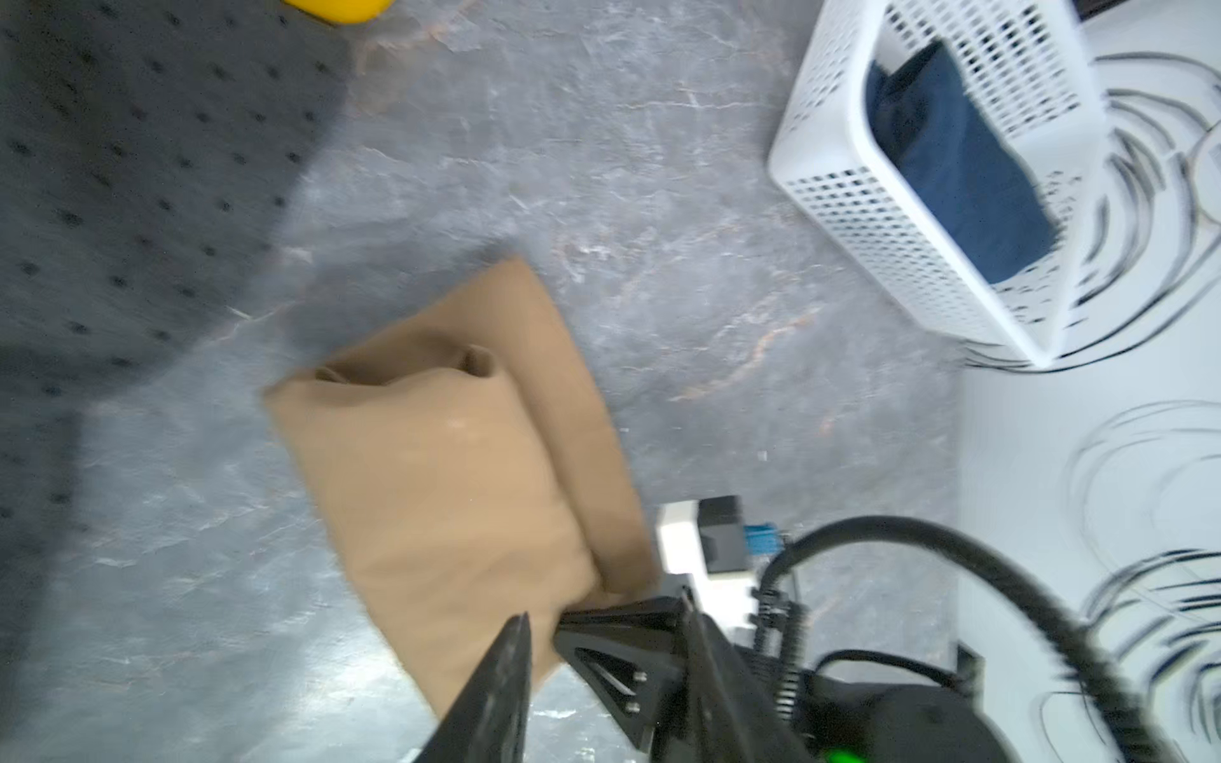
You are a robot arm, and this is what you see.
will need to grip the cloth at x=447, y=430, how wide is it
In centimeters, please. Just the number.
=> 16.4
